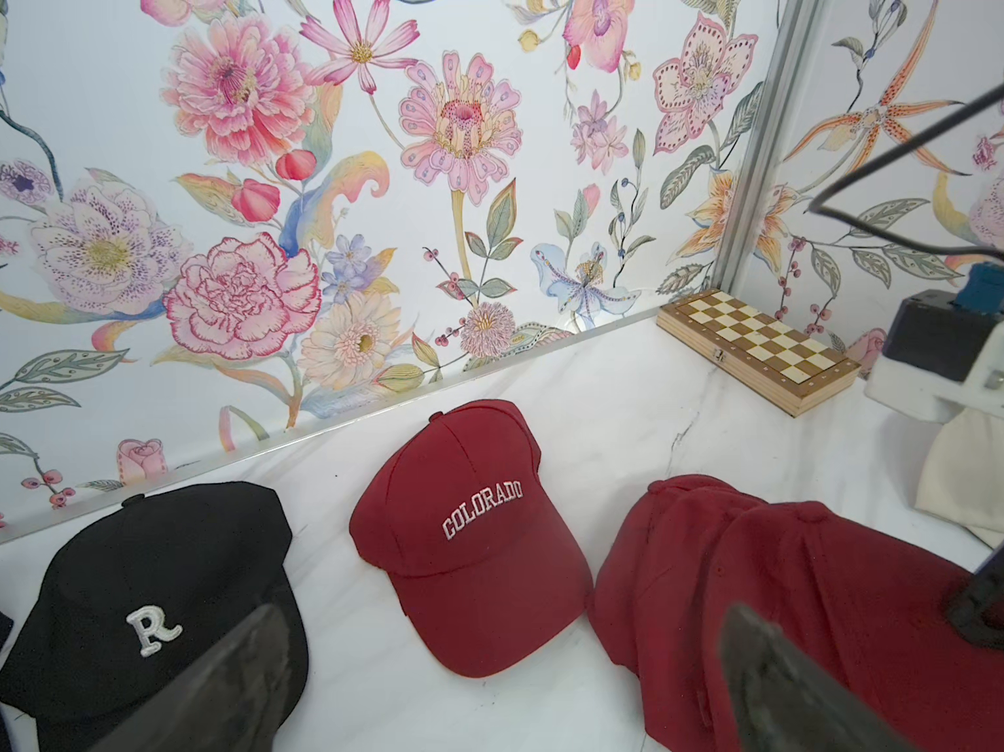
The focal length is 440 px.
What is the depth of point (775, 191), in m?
0.70
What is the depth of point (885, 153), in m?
0.56
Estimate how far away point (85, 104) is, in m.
0.36
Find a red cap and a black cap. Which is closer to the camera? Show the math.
Red cap: at (455, 521), depth ≈ 36.6 cm
Black cap: at (172, 567), depth ≈ 32.7 cm
Comparison: 32.7 < 36.6
Closer: black cap
